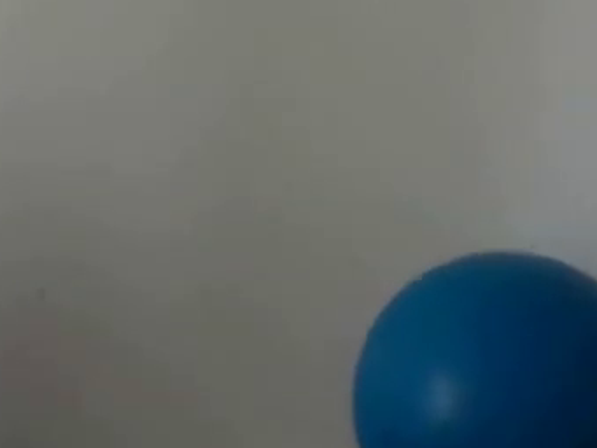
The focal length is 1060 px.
### What's the distance between the spot at pixel (316, 18) and the blue ball at (512, 412)?
75 mm

### please estimate depth for the blue ball at (512, 412)
139 mm

### Need depth of the spot at pixel (587, 359) from the camera.
142 mm

### Where along the depth axis is the spot at pixel (457, 370), counting from the camera?
141 mm

